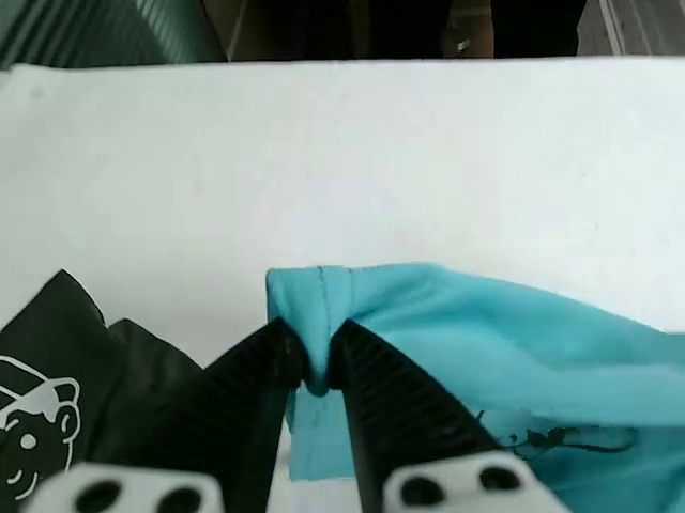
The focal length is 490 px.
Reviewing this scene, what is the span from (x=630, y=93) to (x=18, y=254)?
58.5cm

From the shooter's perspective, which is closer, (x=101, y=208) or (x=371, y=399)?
(x=371, y=399)

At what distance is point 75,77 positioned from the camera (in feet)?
1.695

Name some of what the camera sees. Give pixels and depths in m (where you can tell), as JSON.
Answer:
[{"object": "teal shirt", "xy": [428, 320]}, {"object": "black shirt", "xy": [76, 375], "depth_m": 0.333}]

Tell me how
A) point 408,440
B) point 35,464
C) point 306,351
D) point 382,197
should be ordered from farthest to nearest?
1. point 382,197
2. point 35,464
3. point 306,351
4. point 408,440

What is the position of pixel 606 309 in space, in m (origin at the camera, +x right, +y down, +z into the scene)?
(0.213, 0.046, 0.379)

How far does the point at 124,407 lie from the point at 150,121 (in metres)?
0.283

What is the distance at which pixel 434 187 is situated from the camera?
436mm

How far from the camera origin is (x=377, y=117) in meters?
0.474

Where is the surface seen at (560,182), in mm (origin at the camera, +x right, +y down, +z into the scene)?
(202, -60, 432)

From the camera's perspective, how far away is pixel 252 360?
109 mm

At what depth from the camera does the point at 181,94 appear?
499 millimetres

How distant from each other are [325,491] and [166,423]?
0.274 m

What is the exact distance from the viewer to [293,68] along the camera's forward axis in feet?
1.665

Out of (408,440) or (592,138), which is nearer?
(408,440)

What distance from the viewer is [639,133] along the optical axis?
1.477 ft

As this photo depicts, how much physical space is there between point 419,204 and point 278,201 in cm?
12.5

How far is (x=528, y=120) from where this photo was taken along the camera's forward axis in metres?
0.463
